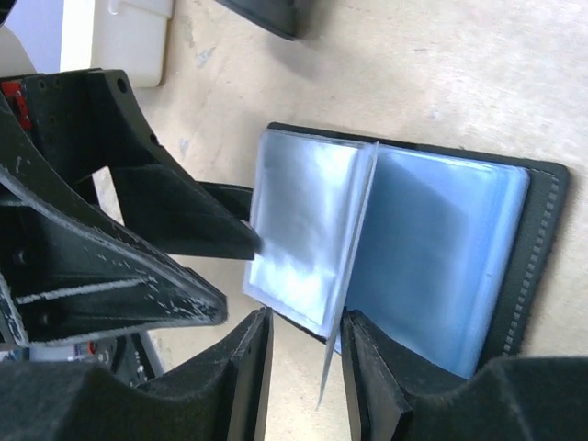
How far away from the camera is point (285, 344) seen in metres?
0.23

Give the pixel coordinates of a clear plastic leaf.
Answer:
(310, 220)

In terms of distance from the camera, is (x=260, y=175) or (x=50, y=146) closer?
(x=50, y=146)

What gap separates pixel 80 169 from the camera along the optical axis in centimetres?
20.1

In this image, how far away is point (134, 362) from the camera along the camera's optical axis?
396 millimetres

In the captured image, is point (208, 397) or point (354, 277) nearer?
point (208, 397)

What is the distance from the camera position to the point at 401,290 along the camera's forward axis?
0.16m

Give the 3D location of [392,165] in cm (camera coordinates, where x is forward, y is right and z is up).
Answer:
(16.3, 4.1, 2.2)

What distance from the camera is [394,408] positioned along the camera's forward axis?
2.43 inches

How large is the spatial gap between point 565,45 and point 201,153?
24.1 centimetres

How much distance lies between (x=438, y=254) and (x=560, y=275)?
0.04 meters

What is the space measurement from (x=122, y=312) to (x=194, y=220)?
2.53 inches

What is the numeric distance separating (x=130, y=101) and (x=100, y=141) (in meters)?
0.03

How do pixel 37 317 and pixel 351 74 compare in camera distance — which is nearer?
pixel 37 317

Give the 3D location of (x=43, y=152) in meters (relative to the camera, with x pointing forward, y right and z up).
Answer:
(0.180, -0.110, 0.030)

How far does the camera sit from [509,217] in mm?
129

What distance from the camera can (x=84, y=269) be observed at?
0.17 metres

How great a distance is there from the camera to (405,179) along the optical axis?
158 millimetres
